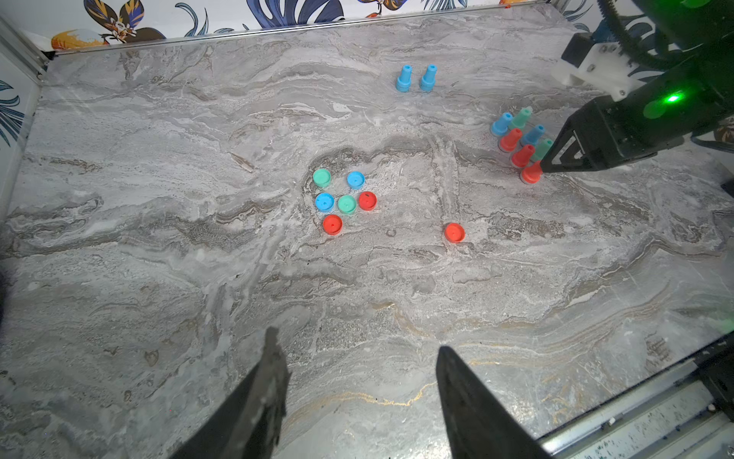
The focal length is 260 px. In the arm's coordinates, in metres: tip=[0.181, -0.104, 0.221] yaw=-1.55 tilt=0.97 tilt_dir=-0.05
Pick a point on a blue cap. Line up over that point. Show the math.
Blue cap: at (355, 179)
Spot straight below the gripper: (342, 363)
Offset right in the image ≈ 0.012 m
Offset up in the image ≈ 0.228 m
Image right, in the arm's axes = (cos(yaw), sin(yaw)) = (cos(-1.55), sin(-1.55)) = (0.021, -1.000)
Image up, in the arm's axes = (-sin(yaw), cos(yaw)) = (1.000, 0.021)
Move = offset right × image right + offset up × image up = 0.012 × (0.021, -1.000) + 0.228 × (1.000, 0.021) = (0.228, -0.007) m
Goal = tip + move = (0.181, -0.104) + (0.228, -0.007) = (0.409, -0.111) m
Length of the move = √(0.228² + (-0.007)²) = 0.228 m
Already lined up (within 0.02 m)? 0.228 ≥ 0.02, so no
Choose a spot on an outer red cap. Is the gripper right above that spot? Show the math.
Outer red cap: at (332, 222)
Spot straight below the gripper: (342, 363)
Offset right in the image ≈ -0.020 m
Offset up in the image ≈ 0.158 m
Image right, in the arm's axes = (cos(yaw), sin(yaw)) = (cos(-1.55), sin(-1.55)) = (0.021, -1.000)
Image up, in the arm's axes = (-sin(yaw), cos(yaw)) = (1.000, 0.021)
Move = offset right × image right + offset up × image up = -0.020 × (0.021, -1.000) + 0.158 × (1.000, 0.021) = (0.158, 0.023) m
Goal = tip + move = (0.181, -0.104) + (0.158, 0.023) = (0.339, -0.081) m
Length of the move = √(0.158² + 0.023²) = 0.160 m
Lined up (within 0.02 m)? 0.160 ≥ 0.02, so no
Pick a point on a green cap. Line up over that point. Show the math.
Green cap: at (322, 176)
Spot straight below the gripper: (342, 363)
Offset right in the image ≈ -0.038 m
Offset up in the image ≈ 0.231 m
Image right, in the arm's axes = (cos(yaw), sin(yaw)) = (cos(-1.55), sin(-1.55)) = (0.021, -1.000)
Image up, in the arm's axes = (-sin(yaw), cos(yaw)) = (1.000, 0.021)
Move = offset right × image right + offset up × image up = -0.038 × (0.021, -1.000) + 0.231 × (1.000, 0.021) = (0.230, 0.043) m
Goal = tip + move = (0.181, -0.104) + (0.230, 0.043) = (0.411, -0.061) m
Length of the move = √(0.230² + 0.043²) = 0.234 m
Already lined up (within 0.02 m)? 0.234 ≥ 0.02, so no
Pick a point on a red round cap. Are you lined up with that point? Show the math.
Red round cap: at (455, 233)
Spot straight below the gripper: (342, 363)
Offset right in the image ≈ 0.152 m
Offset up in the image ≈ 0.151 m
Image right, in the arm's axes = (cos(yaw), sin(yaw)) = (cos(-1.55), sin(-1.55)) = (0.021, -1.000)
Image up, in the arm's axes = (-sin(yaw), cos(yaw)) = (1.000, 0.021)
Move = offset right × image right + offset up × image up = 0.152 × (0.021, -1.000) + 0.151 × (1.000, 0.021) = (0.154, -0.149) m
Goal = tip + move = (0.181, -0.104) + (0.154, -0.149) = (0.335, -0.253) m
Length of the move = √(0.154² + (-0.149)²) = 0.214 m
Lined up (within 0.02 m)? 0.214 ≥ 0.02, so no
